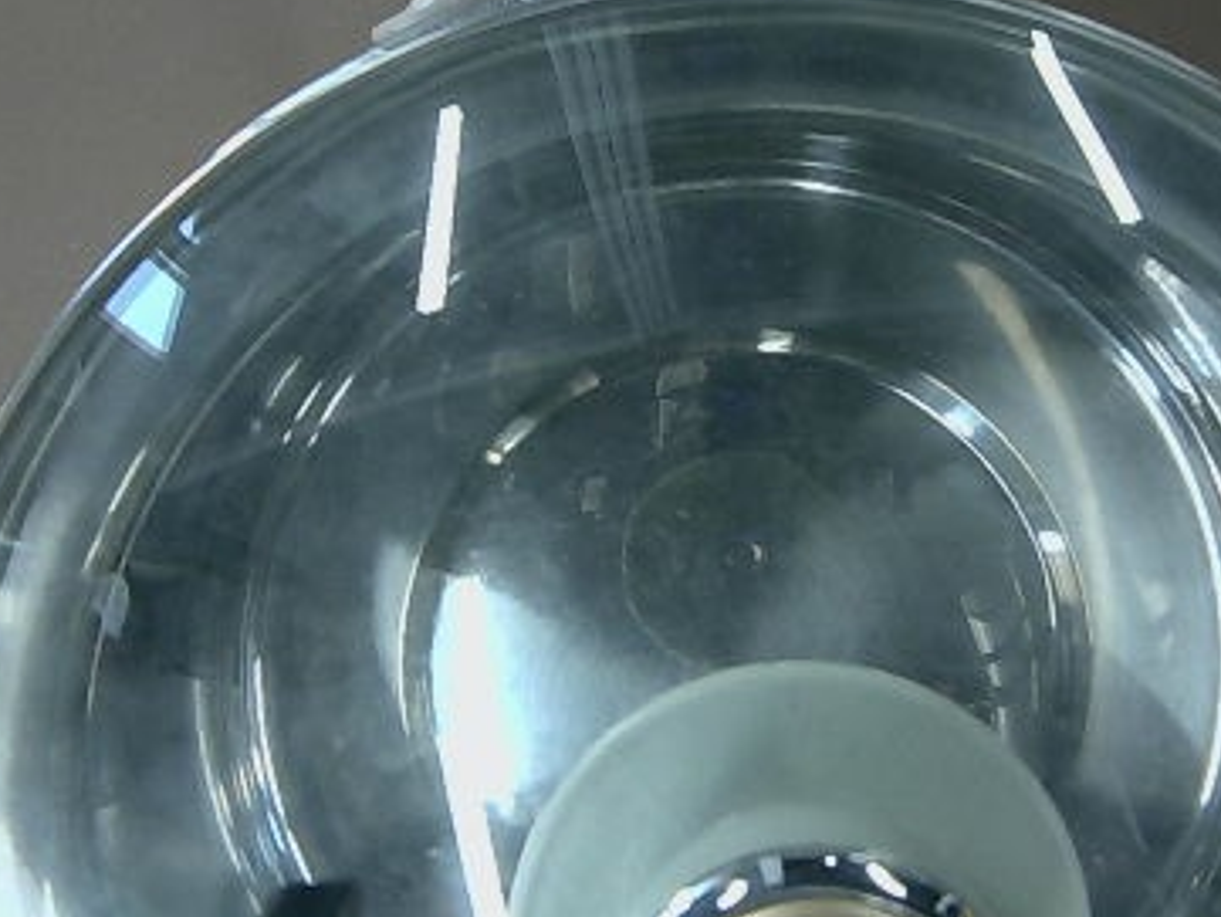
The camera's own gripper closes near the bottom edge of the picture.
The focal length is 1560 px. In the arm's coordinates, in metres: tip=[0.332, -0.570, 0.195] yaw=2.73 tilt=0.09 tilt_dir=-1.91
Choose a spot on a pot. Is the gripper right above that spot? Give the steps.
Pot: at (776, 492)
Spot straight below the gripper: (830, 902)
Error right in the picture ~ -0.002 m
Error up in the picture ~ 0.029 m
Picture right, in the arm's axes = (cos(yaw), sin(yaw)) = (cos(2.73), sin(2.73)) = (-0.916, 0.400)
Picture up, in the arm's axes = (-sin(yaw), cos(yaw)) = (-0.400, -0.916)
Move = error right * picture right + error up * picture up = -0.002 * (-0.916, 0.400) + 0.029 * (-0.400, -0.916) = (-0.010, -0.027) m
Goal = tip + move = (0.332, -0.570) + (-0.010, -0.027) = (0.322, -0.597) m
Distance to move = sqrt((-0.010)**2 + (-0.027)**2) = 0.029 m
Lined up (within 0.02 m)? 0.029 >= 0.02, so no
